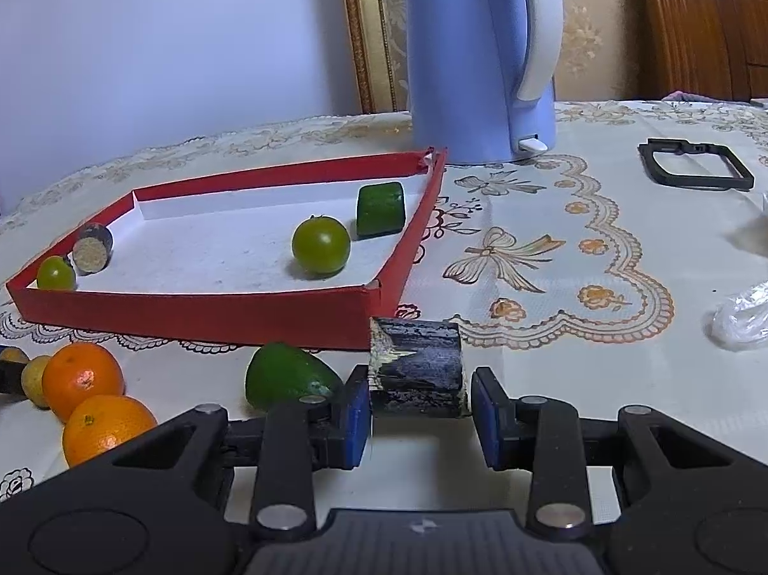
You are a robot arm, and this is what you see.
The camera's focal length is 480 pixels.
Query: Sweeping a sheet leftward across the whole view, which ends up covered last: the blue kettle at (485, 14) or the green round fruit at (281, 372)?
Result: The green round fruit
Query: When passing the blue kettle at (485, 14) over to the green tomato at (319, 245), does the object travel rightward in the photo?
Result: No
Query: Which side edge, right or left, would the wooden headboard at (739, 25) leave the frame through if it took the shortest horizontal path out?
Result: Right
